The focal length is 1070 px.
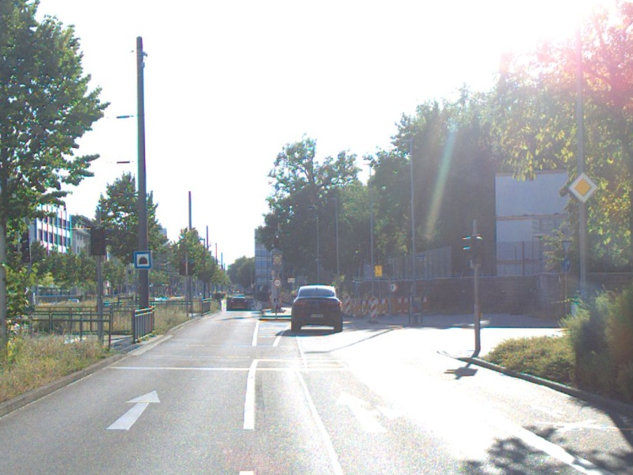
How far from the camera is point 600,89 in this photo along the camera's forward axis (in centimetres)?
2466

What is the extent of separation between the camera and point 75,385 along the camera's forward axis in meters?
17.7

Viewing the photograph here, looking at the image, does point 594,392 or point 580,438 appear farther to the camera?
point 594,392

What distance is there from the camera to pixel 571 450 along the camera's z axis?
10719 mm

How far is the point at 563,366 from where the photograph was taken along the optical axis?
19.2 meters

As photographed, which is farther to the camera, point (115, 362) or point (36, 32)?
point (115, 362)

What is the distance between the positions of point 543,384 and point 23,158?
9.89 m

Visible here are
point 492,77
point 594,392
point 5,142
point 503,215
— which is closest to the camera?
point 594,392

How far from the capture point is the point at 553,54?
24.7 meters

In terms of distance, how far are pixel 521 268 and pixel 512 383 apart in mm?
54067

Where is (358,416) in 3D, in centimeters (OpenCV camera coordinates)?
(54, 218, 1356)

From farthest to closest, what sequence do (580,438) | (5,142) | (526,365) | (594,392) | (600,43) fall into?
(600,43)
(526,365)
(5,142)
(594,392)
(580,438)

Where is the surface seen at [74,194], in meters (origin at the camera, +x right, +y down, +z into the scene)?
(-4.40, -0.74, 19.59)

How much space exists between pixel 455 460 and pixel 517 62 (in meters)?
16.2

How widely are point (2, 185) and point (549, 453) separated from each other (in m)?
12.7

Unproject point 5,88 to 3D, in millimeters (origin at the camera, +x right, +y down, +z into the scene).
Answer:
(-5599, -2552, 19532)

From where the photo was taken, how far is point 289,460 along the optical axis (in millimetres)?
9876

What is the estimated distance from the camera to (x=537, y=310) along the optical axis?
55863 mm

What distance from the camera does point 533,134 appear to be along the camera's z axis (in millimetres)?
23130

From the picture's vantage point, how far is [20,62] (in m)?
19.4

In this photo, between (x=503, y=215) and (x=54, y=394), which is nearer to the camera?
(x=54, y=394)

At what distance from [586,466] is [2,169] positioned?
1306 cm

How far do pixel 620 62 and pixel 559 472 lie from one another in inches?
619
